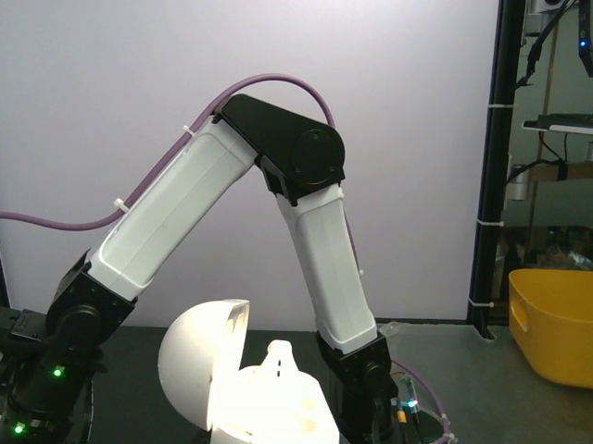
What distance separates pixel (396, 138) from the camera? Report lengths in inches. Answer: Approx. 29.6 inches
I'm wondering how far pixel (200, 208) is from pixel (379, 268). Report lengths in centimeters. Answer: Approx. 52.7 centimeters
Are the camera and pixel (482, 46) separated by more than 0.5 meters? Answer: Yes
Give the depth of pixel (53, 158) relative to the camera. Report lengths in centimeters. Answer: Approx. 77.5 centimeters
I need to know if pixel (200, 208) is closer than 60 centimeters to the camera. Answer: Yes
